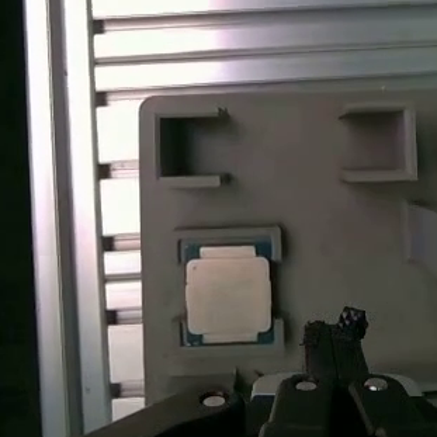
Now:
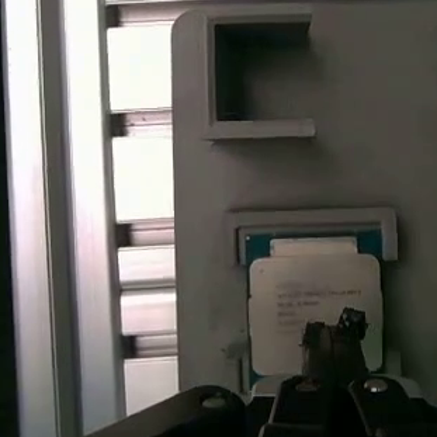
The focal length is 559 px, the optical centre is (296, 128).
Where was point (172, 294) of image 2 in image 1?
[139, 283]
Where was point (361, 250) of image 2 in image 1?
[258, 254]
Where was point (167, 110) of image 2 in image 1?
[137, 161]
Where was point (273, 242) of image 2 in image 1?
[202, 249]
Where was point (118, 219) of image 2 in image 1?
[104, 234]
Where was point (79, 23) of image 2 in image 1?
[78, 103]
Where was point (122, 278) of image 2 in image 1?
[107, 272]
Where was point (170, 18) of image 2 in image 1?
[140, 98]
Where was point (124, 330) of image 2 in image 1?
[108, 307]
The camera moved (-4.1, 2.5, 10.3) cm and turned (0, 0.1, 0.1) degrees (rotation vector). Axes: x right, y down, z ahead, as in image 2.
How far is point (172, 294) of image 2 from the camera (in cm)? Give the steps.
In image 1: (139, 283)
Lens distortion: small
Corrected for the turn = (139, 283) rotated by (0, -0.1, -0.1) degrees = (138, 283)
Parallax in x = 138 - 172 = -34 px
Pixels from centre = 138 - 296 = -158 px
Depth = (focal length · move right - pixels from centre · move ahead) / parallax = (559 · (-4.1) - (-158) · 10.3) / (-34) = (-2291.9 - (-1627.4)) / (-34) = -664.5 / (-34) = 19.5 cm
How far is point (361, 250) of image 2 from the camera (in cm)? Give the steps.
In image 1: (258, 254)
Lens distortion: small
Corrected for the turn = (258, 254) rotated by (0, -0.1, -0.1) degrees = (257, 254)
Parallax in x = 257 - 361 = -104 px
Pixels from centre = 257 - 296 = -39 px
Depth = (focal length · move right - pixels from centre · move ahead) / parallax = (559 · (-4.1) - (-39) · 10.3) / (-104) = (-2291.9 - (-401.7)) / (-104) = -1890.2 / (-104) = 18.2 cm
